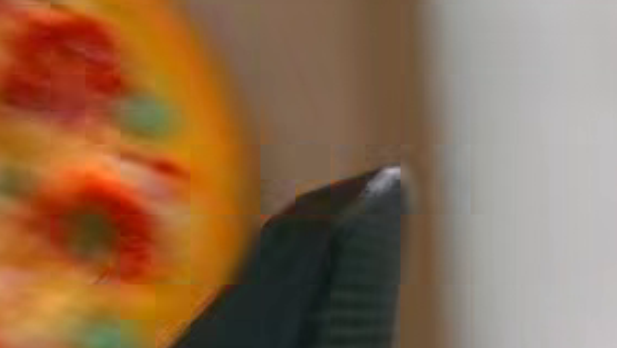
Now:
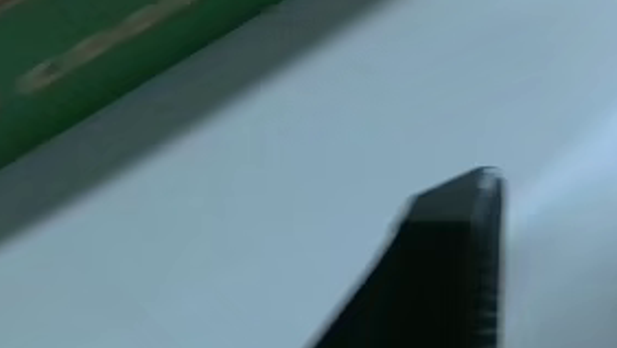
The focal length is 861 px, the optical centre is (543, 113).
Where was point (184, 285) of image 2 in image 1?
out of view
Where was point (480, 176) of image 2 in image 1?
on the gripper
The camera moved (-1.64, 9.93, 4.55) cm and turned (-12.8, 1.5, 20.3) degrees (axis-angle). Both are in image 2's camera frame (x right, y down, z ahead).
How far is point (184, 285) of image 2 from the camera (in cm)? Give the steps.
In image 1: out of view, so can't triangulate
Depth ≈ 13.2 cm
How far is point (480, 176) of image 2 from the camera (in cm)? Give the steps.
In image 1: it moves with the camera, so can't triangulate
Depth ≈ 9.8 cm
